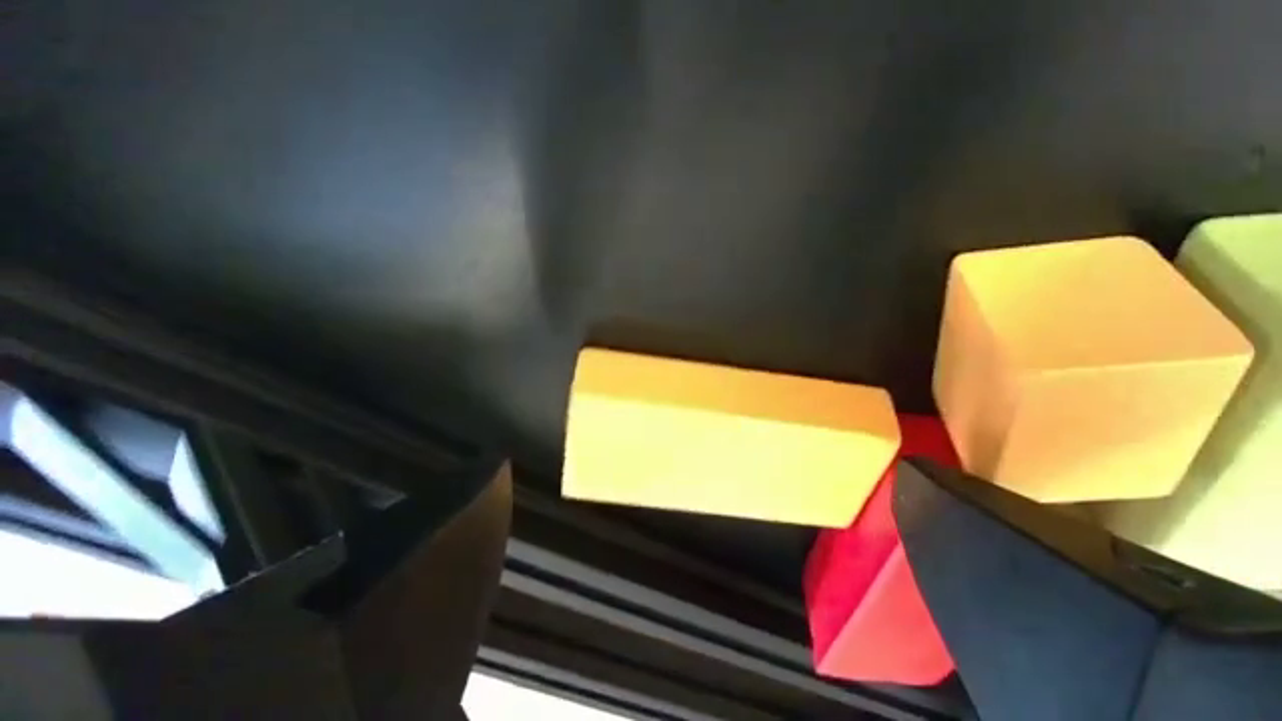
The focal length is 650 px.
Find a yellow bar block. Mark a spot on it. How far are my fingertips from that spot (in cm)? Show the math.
Where the fingertips would meet: at (706, 480), depth: about 11.0 cm
Yellow bar block: at (696, 437), depth: about 12.2 cm
Forward = object depth - fingertip depth = 12.2 - 11.0 = 1.2 cm
Right of the fingertips: about -0.1 cm
Down from the fingertips: about -0.6 cm
Total distance = sqrt(forward^2 + right^2 + down^2) = sqrt(1.2^2 + (-0.1)^2 + (-0.6)^2) = 1.3 cm
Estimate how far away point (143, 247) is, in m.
0.121
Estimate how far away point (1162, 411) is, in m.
0.095
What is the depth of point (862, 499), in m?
0.131
